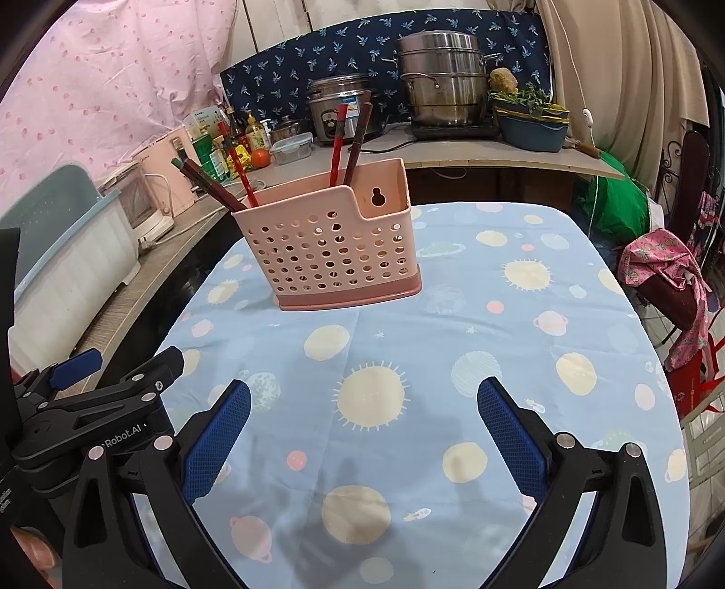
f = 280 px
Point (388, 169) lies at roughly 11.1in from the camera.
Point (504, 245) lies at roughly 14.2in from the camera.
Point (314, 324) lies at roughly 13.0in from the camera.
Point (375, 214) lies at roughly 12.6in from the camera.
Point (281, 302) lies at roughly 14.1in from the camera.
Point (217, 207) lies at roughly 22.9in from the camera.
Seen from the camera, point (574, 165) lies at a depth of 20.4in.
